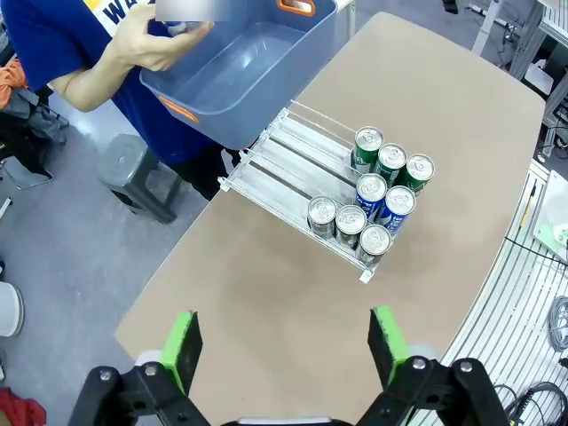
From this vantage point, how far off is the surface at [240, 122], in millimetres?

Roughly 391 millimetres.

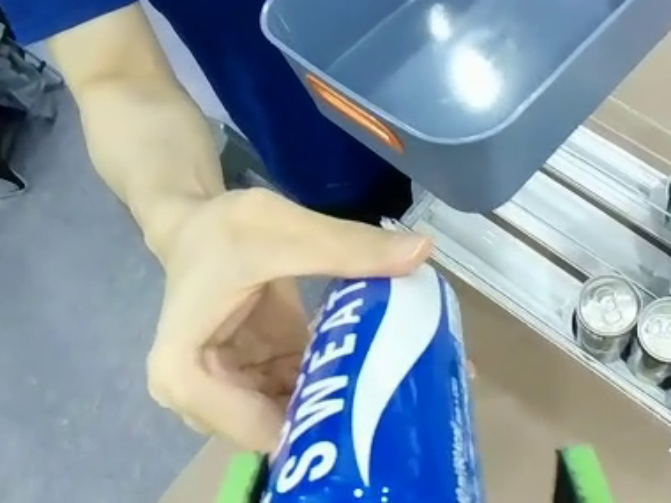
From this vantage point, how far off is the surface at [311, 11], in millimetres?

Roughly 422 millimetres.

